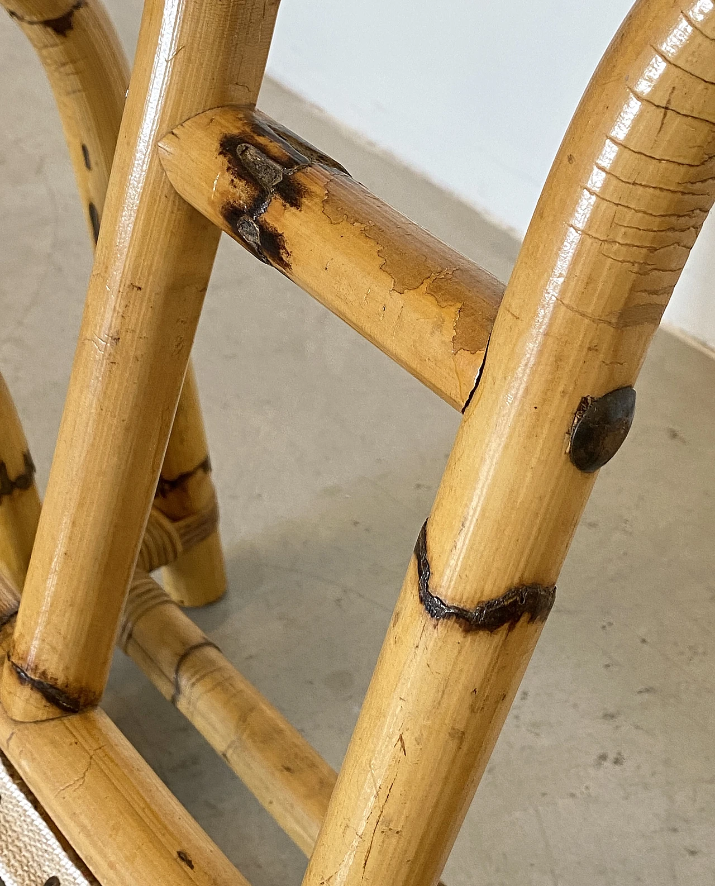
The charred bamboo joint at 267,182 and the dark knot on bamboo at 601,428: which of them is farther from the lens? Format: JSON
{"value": "charred bamboo joint"}
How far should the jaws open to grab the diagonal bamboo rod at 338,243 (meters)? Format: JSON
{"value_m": 0.031}
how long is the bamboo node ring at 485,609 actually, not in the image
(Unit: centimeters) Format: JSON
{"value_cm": 3.3}
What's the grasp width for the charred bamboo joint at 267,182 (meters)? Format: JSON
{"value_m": 0.032}
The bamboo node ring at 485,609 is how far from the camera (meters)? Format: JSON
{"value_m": 0.366}
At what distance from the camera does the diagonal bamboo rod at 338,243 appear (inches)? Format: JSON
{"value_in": 15.3}
